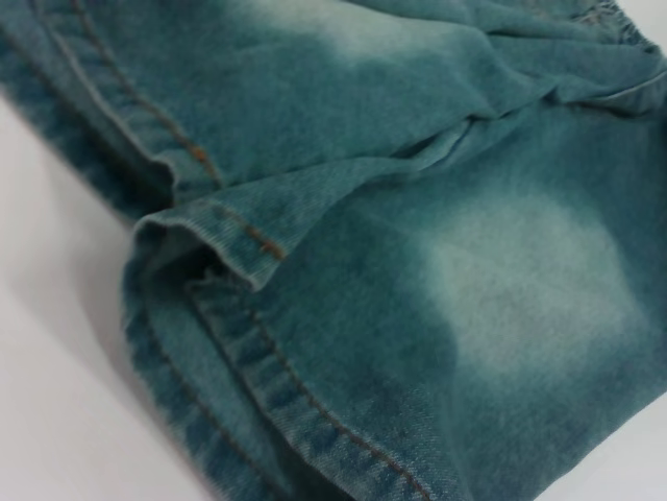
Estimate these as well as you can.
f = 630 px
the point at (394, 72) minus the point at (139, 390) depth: 10 cm.
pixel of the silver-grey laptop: No silver-grey laptop in this image.
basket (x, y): Basket not found.
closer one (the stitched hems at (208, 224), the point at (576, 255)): The stitched hems at (208, 224).
